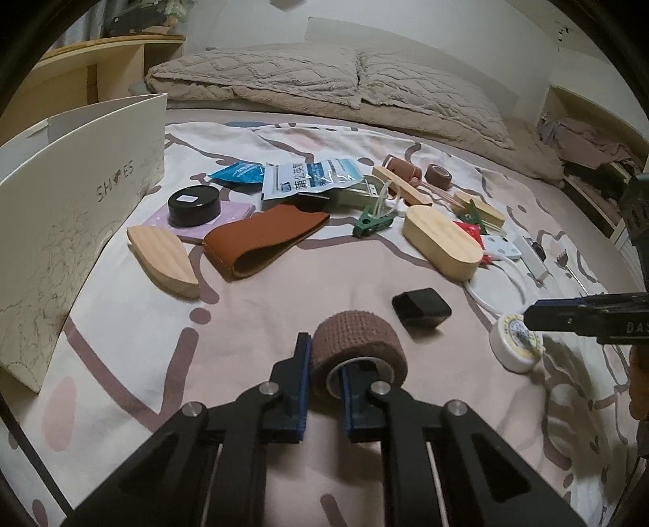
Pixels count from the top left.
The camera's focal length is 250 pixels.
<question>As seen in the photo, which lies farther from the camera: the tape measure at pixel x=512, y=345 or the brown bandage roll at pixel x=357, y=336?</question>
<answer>The tape measure, I'd say.</answer>
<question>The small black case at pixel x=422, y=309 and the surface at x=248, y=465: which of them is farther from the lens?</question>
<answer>The small black case at pixel x=422, y=309 is deeper.</answer>
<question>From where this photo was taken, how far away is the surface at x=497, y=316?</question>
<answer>The depth is 0.165 meters.</answer>
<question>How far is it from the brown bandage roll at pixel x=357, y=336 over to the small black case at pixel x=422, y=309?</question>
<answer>About 0.065 meters.</answer>
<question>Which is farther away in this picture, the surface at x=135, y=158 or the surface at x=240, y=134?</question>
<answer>The surface at x=240, y=134 is the more distant one.</answer>
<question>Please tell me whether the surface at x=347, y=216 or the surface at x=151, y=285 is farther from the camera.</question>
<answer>The surface at x=347, y=216 is farther.</answer>
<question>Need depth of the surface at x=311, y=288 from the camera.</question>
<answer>The depth is 0.156 meters.</answer>
